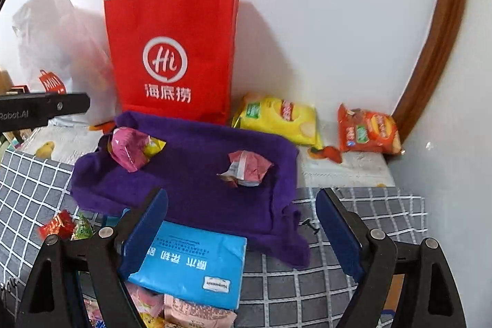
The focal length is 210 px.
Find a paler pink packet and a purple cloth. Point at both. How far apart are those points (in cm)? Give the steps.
Paler pink packet: pixel (246, 168), depth: about 30.1 cm
Purple cloth: pixel (196, 173), depth: about 34.3 cm
Difference in the image plane: about 8.3 cm
Depth difference = 34.3 - 30.1 = 4.2 cm
Total distance = sqrt(difference in the image plane^2 + depth difference^2) = sqrt(8.3^2 + 4.2^2) = 9.3 cm
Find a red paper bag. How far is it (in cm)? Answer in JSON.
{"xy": [172, 49], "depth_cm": 31.2}
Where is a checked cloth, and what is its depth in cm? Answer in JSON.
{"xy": [306, 293], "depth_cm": 20.7}
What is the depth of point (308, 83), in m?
0.459
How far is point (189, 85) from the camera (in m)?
0.353
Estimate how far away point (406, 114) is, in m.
0.446
